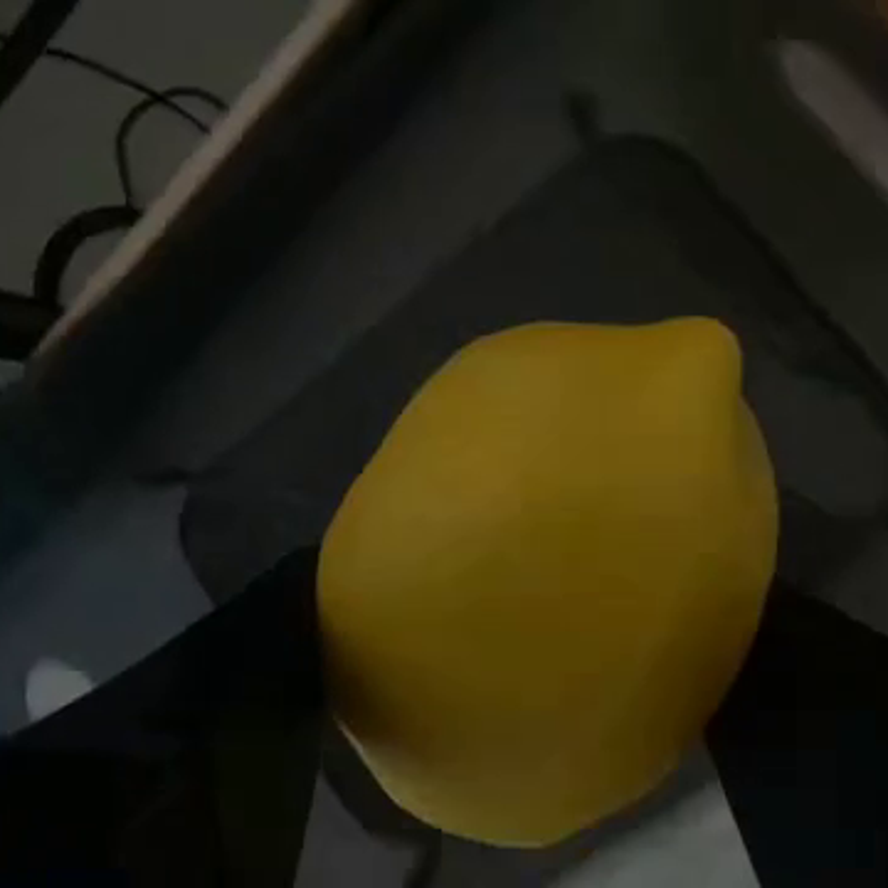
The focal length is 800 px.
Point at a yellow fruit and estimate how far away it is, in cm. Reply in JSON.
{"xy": [548, 551], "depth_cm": 7.7}
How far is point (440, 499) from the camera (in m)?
0.080
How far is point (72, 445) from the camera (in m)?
0.172
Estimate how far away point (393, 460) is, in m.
0.087
